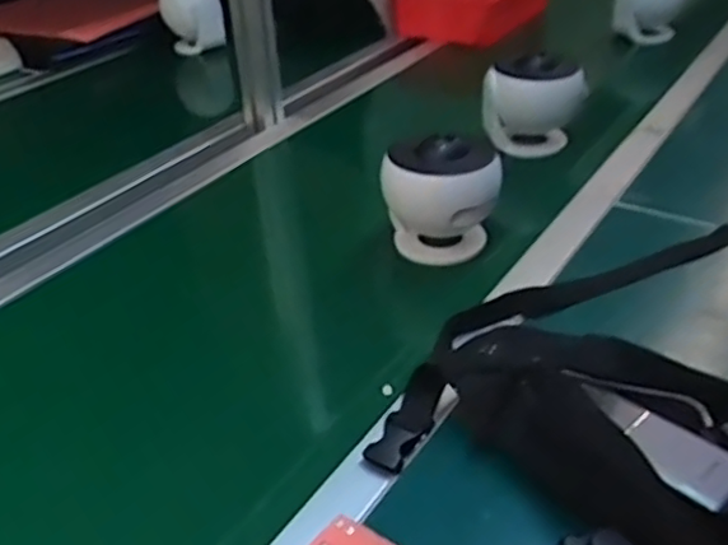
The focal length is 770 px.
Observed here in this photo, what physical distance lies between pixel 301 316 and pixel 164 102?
55.6cm

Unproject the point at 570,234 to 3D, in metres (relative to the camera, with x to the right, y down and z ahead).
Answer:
(0.264, -0.048, 0.980)

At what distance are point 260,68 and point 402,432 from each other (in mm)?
680

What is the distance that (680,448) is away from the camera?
1.564 ft

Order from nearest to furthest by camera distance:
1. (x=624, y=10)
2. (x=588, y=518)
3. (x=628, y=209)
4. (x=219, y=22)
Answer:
(x=588, y=518), (x=628, y=209), (x=219, y=22), (x=624, y=10)

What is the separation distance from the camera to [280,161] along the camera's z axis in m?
1.14

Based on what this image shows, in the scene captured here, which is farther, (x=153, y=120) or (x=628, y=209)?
(x=153, y=120)

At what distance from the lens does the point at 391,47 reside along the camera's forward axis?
1.43 metres

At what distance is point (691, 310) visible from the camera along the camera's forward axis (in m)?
0.63

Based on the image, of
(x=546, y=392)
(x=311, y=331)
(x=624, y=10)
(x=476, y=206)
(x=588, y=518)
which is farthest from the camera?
(x=624, y=10)

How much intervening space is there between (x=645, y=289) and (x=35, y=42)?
119.4 centimetres

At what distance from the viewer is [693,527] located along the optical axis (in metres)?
0.44

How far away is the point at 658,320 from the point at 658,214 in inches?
7.77

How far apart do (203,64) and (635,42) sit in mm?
881

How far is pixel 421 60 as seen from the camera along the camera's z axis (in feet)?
4.85

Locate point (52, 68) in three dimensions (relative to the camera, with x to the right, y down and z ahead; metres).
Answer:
(-0.560, -0.368, 1.381)

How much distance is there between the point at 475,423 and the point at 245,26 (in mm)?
701

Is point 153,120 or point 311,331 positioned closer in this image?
point 311,331

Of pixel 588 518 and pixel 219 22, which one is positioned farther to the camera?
pixel 219 22

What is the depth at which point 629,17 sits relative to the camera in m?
1.57

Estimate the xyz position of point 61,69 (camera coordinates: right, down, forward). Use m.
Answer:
(-0.545, -0.366, 1.382)

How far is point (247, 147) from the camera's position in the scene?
109.9 cm

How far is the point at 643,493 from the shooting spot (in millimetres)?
455
